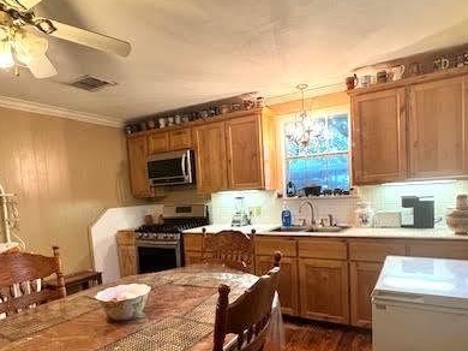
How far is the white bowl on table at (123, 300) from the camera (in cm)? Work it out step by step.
Endpoints: (95, 297), (150, 292)
True span ≈ 23.6 cm
Apparent span = √((150 − 95)² + (297 − 292)²) = 55 px
Focal length ≈ 320 px
Depth = focal length × true span / apparent span = 320 × 23.6 / 55 = 137.3 cm
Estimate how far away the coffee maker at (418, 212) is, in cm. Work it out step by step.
Endpoints: (401, 212), (434, 212)
True span ≈ 30.5 cm
Apparent span = 434 − 401 = 33 px
Depth = focal length × true span / apparent span = 320 × 30.5 / 33 = 295.8 cm
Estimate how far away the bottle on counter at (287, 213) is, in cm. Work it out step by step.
Endpoints: (285, 202), (286, 227)
True span ≈ 28.5 cm
Apparent span = √((286 − 285)² + (227 − 202)²) = 25 px
Depth = focal length × true span / apparent span = 320 × 28.5 / 25 = 364.8 cm
